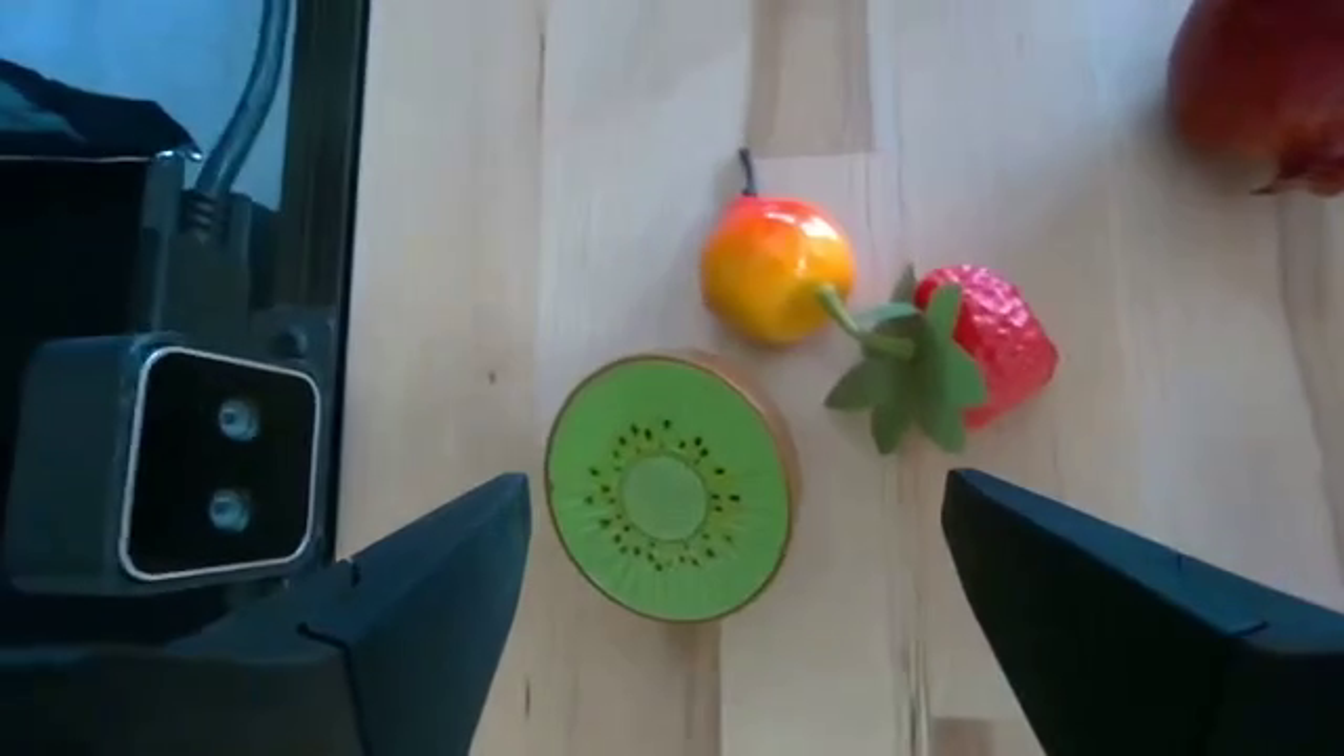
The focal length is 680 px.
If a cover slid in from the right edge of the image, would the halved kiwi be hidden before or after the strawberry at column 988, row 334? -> after
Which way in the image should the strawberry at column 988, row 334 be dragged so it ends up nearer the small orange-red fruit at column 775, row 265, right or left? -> left
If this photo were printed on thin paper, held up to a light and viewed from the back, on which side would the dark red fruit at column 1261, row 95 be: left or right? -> left
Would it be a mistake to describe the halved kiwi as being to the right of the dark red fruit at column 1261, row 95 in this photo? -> yes
